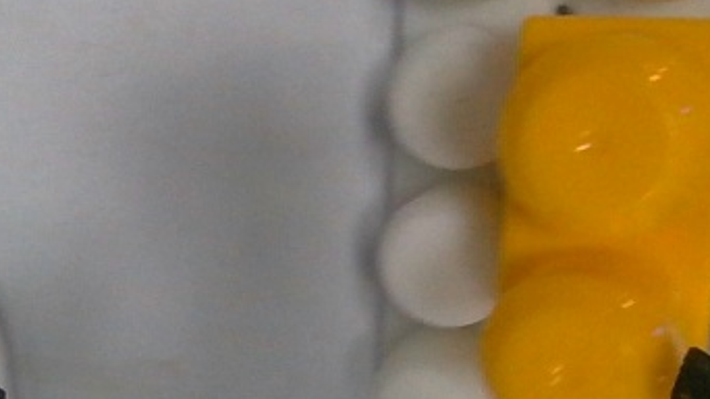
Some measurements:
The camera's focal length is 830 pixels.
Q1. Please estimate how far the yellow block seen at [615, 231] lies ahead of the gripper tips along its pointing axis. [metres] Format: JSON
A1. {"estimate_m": 0.021}

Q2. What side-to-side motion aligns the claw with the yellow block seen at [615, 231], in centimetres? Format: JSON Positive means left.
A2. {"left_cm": -4.3}

